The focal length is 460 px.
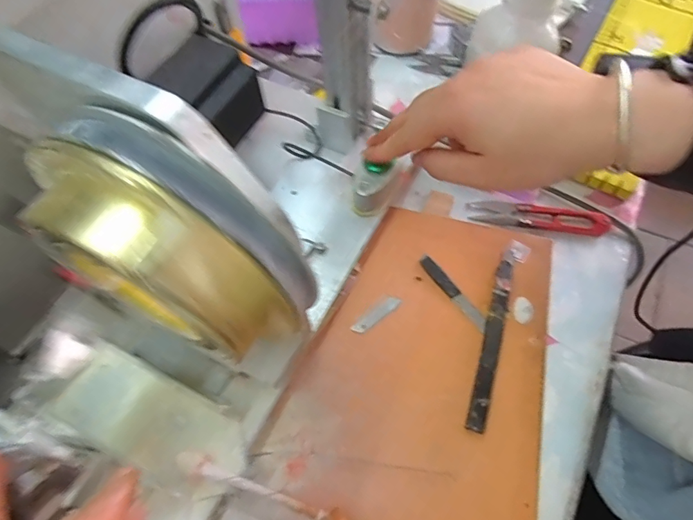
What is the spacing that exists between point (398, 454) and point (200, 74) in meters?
0.270

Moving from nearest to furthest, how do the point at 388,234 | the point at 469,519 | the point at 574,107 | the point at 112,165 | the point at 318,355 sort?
the point at 112,165
the point at 574,107
the point at 469,519
the point at 318,355
the point at 388,234

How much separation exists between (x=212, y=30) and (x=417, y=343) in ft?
0.923

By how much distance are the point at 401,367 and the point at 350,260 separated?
0.274 feet

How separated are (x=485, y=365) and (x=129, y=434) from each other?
0.761 ft

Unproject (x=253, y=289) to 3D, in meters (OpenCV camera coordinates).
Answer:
(-0.031, 0.010, 0.151)

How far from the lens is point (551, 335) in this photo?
0.321 meters

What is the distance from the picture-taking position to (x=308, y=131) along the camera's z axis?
1.262 ft

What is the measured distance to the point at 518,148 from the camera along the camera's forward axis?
0.248m

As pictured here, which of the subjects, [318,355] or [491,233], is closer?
[318,355]

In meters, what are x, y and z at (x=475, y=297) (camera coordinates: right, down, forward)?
(0.094, 0.028, 0.334)

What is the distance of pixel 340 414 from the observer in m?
0.298

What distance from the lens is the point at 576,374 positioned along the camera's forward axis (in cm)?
30.7

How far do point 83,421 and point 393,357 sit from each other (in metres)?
0.201

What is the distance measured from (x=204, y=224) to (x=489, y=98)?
17.8cm

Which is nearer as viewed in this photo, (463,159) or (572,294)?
(463,159)

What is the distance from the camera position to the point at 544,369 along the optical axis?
0.310 metres

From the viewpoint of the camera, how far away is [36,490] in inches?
6.19

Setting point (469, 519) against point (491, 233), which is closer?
point (469, 519)

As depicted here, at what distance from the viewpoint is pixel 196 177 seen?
145 millimetres

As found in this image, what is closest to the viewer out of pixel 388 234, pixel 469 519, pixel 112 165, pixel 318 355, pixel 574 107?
pixel 112 165

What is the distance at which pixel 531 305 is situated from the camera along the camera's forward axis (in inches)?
12.95

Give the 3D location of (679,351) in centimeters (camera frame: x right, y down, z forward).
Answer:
(31.8, 8.7, 43.8)
